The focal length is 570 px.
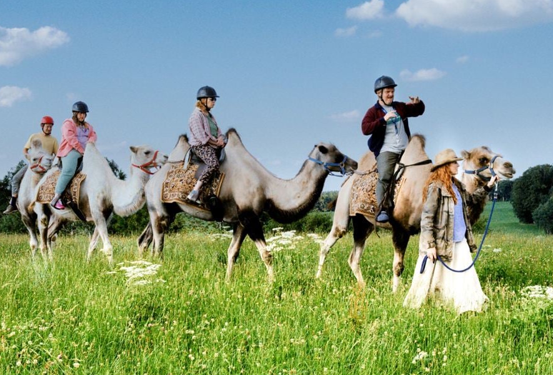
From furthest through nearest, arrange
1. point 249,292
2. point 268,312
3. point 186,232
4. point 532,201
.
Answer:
point 532,201, point 186,232, point 249,292, point 268,312

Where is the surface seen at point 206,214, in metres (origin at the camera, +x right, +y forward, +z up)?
(-1.20, 9.79, -0.45)

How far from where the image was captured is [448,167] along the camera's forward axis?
6891 mm

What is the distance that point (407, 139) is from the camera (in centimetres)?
824

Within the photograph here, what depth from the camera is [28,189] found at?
12.7 meters

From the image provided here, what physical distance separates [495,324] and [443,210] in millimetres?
1398

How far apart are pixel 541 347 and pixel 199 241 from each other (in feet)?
31.6

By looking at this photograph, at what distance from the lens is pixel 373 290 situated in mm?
7506

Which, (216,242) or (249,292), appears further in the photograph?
(216,242)

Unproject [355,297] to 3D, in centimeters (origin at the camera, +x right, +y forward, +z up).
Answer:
(86, 631, -121)

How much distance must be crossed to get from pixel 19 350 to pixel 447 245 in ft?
15.6

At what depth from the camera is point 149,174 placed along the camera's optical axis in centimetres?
1056

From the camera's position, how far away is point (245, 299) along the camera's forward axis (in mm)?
6894

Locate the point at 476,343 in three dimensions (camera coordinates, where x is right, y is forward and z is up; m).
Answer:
(1.93, 5.58, -1.51)

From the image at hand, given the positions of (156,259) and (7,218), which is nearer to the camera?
(156,259)

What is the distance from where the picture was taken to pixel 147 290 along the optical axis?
6.91 meters

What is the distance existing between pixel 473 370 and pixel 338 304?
2118 millimetres

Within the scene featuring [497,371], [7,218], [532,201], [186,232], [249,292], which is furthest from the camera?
[532,201]

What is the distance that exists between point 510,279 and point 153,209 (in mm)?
6243

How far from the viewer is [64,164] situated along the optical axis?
11.1 meters

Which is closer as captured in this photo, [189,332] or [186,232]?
[189,332]

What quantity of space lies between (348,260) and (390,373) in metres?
4.65

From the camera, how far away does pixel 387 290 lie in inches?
311
